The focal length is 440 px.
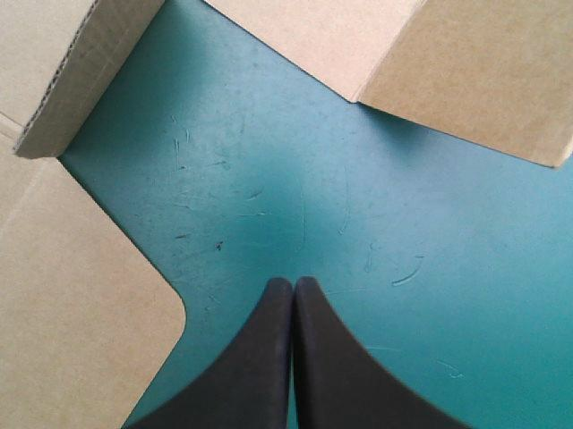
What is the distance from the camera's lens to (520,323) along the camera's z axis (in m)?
0.230

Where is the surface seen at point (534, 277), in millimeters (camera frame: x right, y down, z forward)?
(128, 43, 229)

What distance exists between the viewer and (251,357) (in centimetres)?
8.0

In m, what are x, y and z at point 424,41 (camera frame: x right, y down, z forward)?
(0.063, -0.070, 0.203)

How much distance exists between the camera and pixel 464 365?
230 mm

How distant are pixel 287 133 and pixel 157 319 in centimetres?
11.2

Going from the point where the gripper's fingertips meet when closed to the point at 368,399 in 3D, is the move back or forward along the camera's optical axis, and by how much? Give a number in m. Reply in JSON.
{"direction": "back", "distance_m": 0.056}

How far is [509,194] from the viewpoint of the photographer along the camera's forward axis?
225 millimetres

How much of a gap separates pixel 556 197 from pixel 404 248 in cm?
8.2

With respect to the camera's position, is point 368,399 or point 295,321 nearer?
point 368,399

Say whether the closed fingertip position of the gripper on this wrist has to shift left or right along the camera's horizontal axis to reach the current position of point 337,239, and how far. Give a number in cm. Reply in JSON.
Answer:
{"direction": "right", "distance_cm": 2.4}

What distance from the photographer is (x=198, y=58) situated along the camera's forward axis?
213mm

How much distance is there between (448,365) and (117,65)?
8.59 inches

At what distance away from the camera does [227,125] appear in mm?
215

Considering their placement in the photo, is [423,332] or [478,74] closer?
[478,74]

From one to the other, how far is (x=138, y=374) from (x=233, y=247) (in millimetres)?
79

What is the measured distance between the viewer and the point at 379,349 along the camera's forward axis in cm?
22.7

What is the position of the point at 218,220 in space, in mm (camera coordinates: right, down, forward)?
(-33, 13, 218)

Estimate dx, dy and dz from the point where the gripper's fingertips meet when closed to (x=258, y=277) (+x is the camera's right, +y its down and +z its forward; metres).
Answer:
(-0.015, 0.010, 0.099)

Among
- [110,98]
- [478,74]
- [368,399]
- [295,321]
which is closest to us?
[368,399]

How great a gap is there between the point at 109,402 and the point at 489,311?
0.196 meters

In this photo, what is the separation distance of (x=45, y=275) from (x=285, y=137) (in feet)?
0.438

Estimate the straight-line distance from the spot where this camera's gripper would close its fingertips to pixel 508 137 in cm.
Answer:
10.0

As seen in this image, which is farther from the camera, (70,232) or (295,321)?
(70,232)

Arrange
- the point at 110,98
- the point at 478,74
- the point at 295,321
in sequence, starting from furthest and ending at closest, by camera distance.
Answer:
1. the point at 110,98
2. the point at 478,74
3. the point at 295,321

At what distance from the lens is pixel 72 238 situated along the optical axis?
0.214 m

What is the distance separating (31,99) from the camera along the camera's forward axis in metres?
0.209
